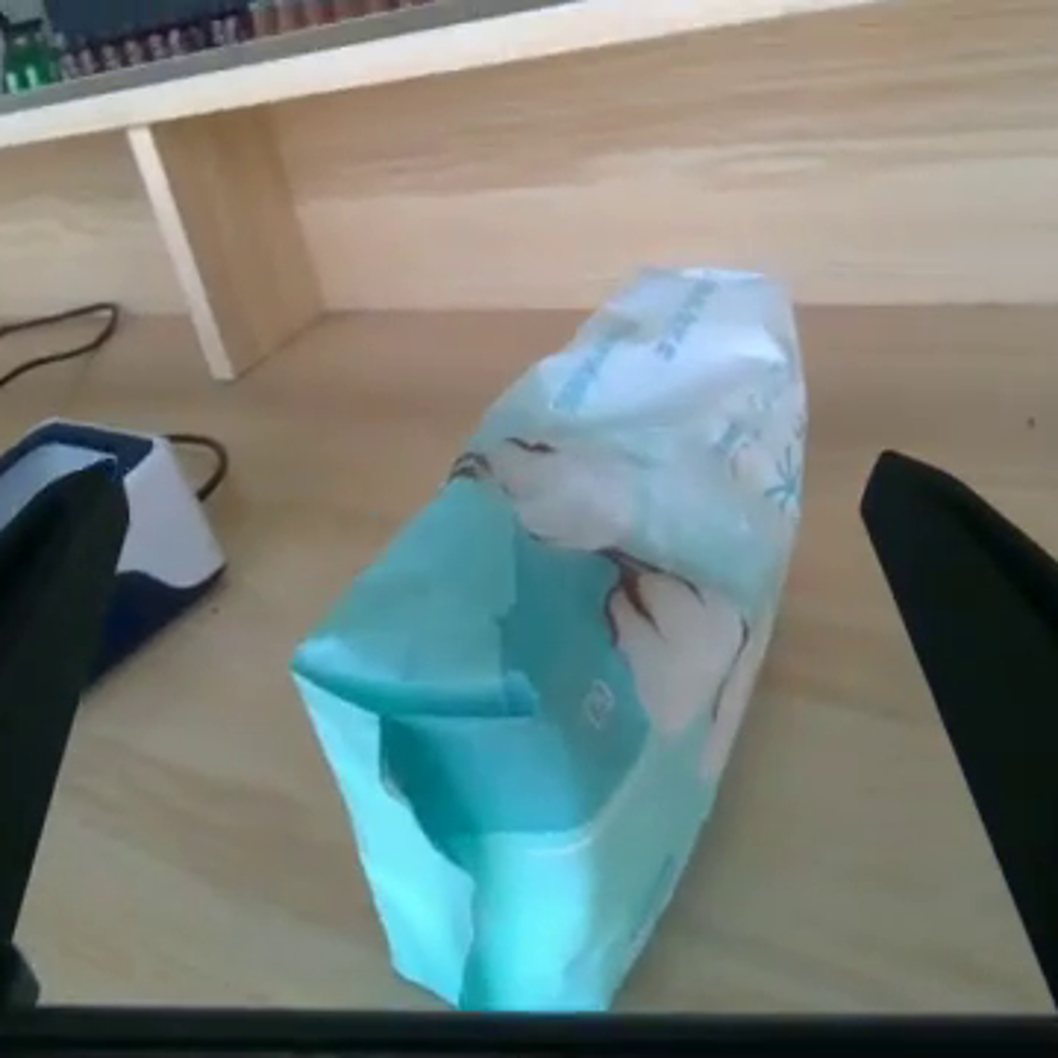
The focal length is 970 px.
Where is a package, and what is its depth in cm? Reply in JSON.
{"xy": [530, 662], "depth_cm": 17.8}
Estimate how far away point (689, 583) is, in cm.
22.0
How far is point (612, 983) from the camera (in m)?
0.217
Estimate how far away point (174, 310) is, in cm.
74.5
